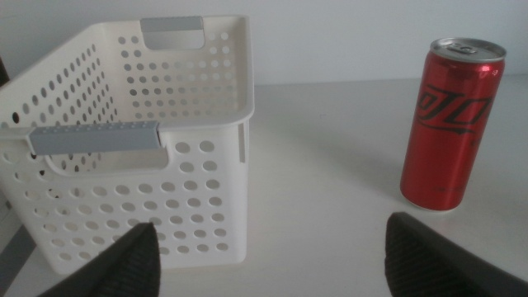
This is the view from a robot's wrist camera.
### Would a small move of the gripper to the camera's left take it farther from the dustbin?
no

### Moving sideways, through which edge could the dustbin leave the frame after the shorter trip: left or right?
left

